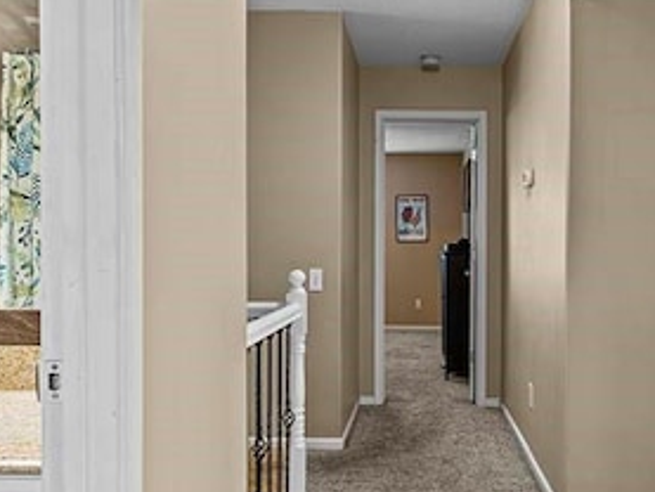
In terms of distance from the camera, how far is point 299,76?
4.48m

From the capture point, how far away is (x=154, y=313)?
1.38 meters

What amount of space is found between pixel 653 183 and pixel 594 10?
74cm

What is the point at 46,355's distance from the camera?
120cm

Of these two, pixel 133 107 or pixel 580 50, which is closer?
pixel 133 107

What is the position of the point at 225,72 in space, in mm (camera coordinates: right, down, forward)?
(-221, -390, 1838)

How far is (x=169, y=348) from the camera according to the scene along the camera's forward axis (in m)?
1.45

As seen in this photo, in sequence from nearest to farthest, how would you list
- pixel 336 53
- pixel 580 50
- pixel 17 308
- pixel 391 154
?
1. pixel 17 308
2. pixel 580 50
3. pixel 336 53
4. pixel 391 154

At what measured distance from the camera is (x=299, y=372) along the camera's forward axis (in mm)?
3358

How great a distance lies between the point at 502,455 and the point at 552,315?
112 centimetres

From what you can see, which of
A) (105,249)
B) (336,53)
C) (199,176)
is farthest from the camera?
(336,53)

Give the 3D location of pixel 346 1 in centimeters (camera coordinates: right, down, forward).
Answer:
(12, -130, 427)

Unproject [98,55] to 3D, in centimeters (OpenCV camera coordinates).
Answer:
(-33, -27, 120)

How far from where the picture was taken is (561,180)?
3357 millimetres

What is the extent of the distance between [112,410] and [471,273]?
197 inches

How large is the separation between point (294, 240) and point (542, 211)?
4.55ft

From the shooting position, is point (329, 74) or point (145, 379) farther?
point (329, 74)

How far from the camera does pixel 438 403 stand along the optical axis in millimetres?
5769

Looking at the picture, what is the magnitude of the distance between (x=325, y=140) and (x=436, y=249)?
21.0 ft

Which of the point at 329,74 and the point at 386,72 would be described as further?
the point at 386,72

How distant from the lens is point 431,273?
10.6 metres

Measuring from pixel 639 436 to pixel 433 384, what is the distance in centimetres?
345

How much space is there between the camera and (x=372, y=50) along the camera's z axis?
533 centimetres
